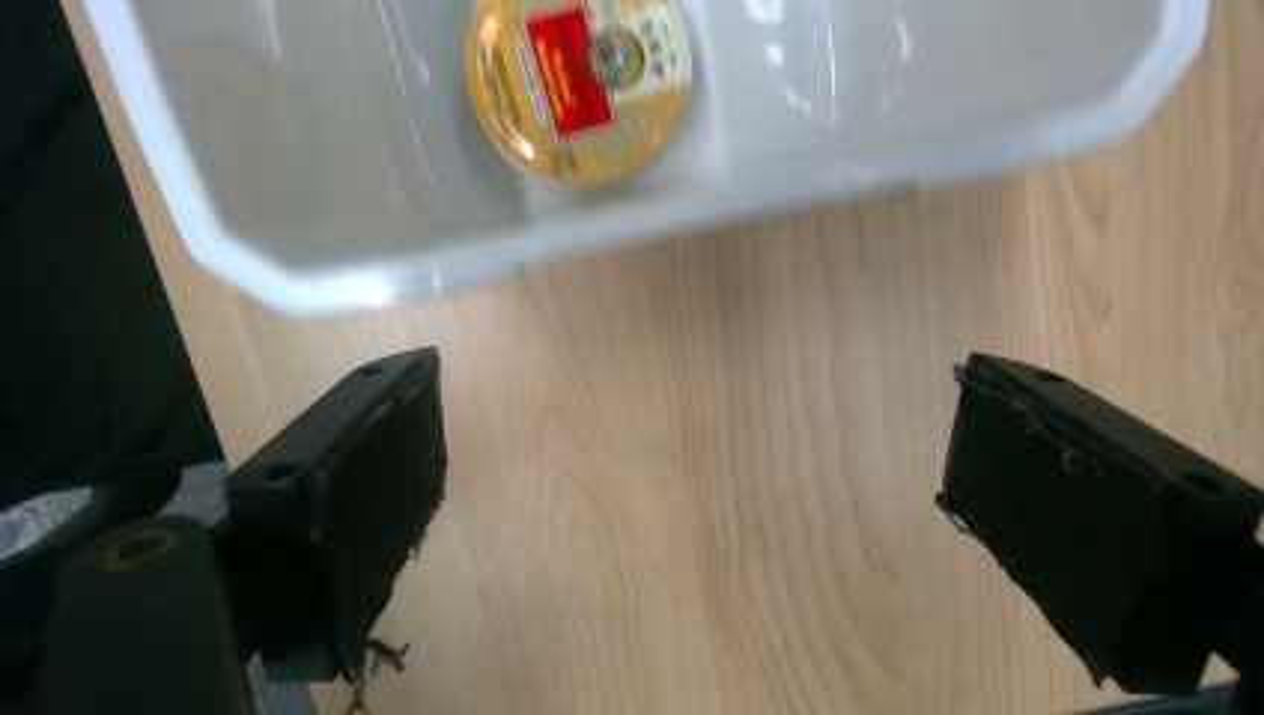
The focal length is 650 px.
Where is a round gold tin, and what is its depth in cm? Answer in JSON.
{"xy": [579, 81], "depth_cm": 19.7}
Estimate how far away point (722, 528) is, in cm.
27.0
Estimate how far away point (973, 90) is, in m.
0.236
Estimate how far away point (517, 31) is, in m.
0.193
